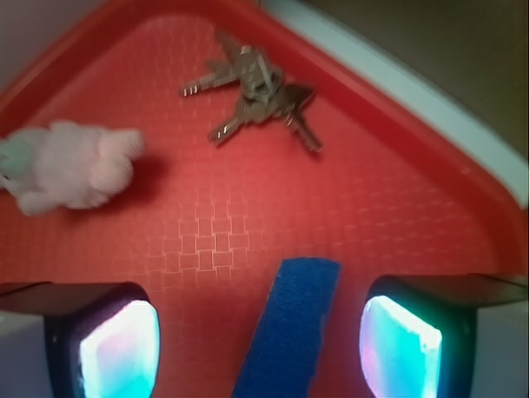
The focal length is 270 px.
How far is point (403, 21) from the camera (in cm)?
14.9
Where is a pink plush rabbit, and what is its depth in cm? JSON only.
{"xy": [70, 165], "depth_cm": 11.9}
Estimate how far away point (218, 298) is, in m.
0.134
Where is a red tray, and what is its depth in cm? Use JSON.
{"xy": [209, 219], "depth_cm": 14.4}
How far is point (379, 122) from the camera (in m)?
0.149
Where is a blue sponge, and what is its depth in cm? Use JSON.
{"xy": [278, 368], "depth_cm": 11.1}
